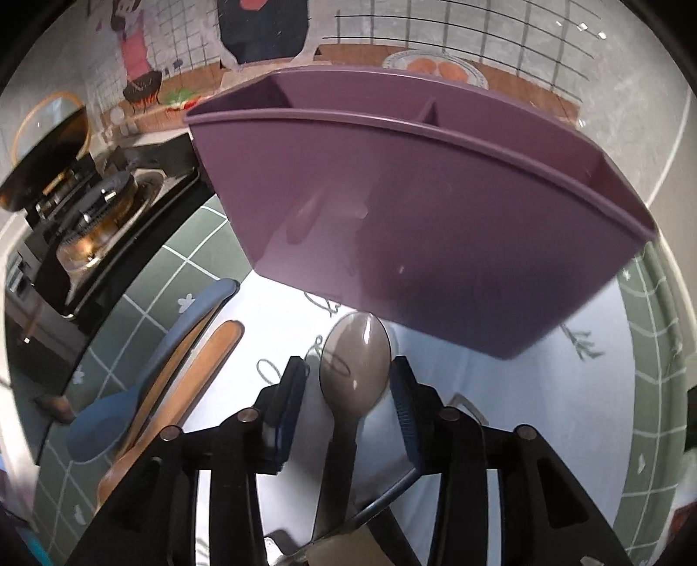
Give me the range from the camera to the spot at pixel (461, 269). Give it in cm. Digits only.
9.0
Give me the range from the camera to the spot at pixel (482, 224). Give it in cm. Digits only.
7.1
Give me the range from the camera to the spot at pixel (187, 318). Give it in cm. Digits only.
14.2
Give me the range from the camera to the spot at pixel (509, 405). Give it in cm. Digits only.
11.3
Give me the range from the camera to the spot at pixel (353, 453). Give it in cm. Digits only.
10.5
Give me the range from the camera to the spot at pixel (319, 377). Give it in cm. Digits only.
12.5
